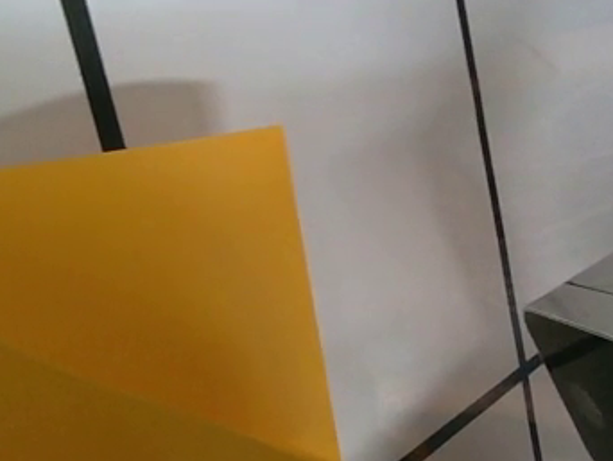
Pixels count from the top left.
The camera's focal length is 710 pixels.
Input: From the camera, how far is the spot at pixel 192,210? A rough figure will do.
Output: Approx. 11 cm
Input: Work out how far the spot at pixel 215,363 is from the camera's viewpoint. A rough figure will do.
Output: Approx. 11 cm
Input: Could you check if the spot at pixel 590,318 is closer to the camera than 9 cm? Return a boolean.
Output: False
